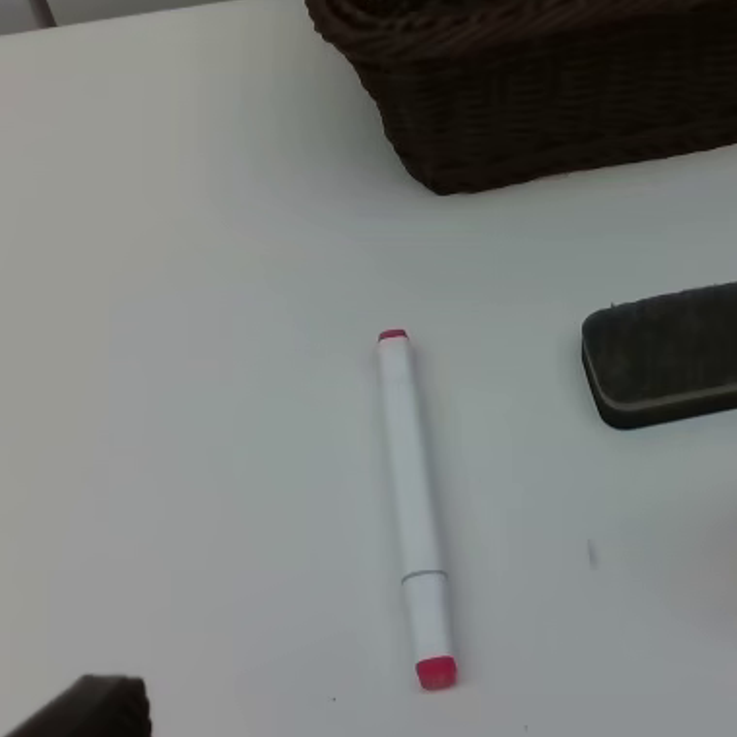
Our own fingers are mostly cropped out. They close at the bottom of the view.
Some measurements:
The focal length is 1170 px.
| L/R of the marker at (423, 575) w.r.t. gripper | Left |
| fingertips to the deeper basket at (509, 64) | 39 centimetres |
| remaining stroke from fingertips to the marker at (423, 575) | 25 centimetres |
